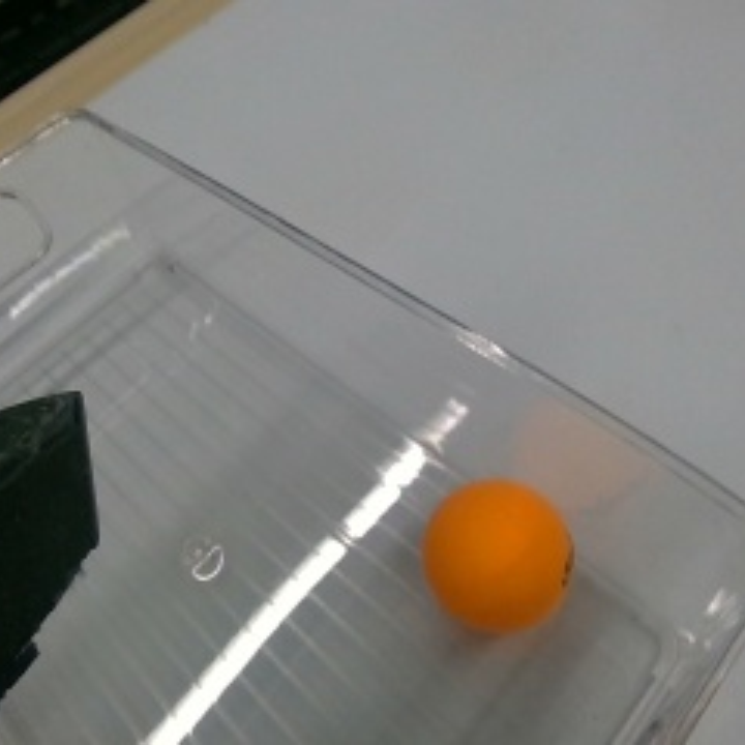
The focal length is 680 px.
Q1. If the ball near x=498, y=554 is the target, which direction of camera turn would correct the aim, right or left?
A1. Right.

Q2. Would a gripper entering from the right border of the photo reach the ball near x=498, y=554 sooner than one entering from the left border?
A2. Yes.

